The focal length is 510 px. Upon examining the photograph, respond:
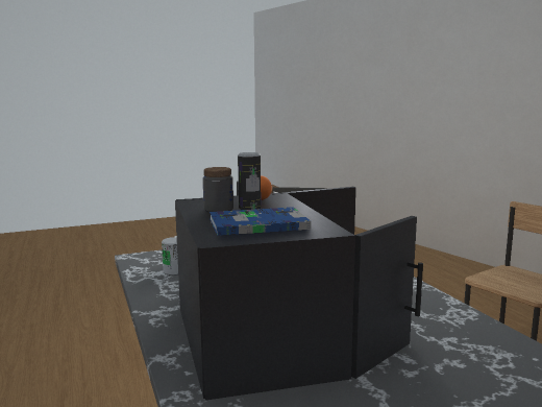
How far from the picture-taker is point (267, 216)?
3.569 ft

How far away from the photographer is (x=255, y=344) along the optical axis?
0.996m

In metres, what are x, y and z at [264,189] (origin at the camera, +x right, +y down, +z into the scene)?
(-0.017, -0.034, 1.287)

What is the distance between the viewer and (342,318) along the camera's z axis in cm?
103.6

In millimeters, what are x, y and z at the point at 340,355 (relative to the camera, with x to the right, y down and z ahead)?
(140, 308, 1053)

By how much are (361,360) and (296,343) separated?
5.98 inches

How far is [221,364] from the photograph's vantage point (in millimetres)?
985

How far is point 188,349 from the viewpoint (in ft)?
3.892

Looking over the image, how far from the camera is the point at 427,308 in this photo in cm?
141.8

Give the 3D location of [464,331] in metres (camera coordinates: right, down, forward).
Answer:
(0.470, 0.313, 1.288)

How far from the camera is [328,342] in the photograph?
104.0 cm

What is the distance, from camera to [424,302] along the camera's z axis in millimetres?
1459

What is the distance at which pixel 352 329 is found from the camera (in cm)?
105.4

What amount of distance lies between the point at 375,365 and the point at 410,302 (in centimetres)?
16.9

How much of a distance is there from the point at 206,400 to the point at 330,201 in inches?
26.76

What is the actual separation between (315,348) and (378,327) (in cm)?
15.8
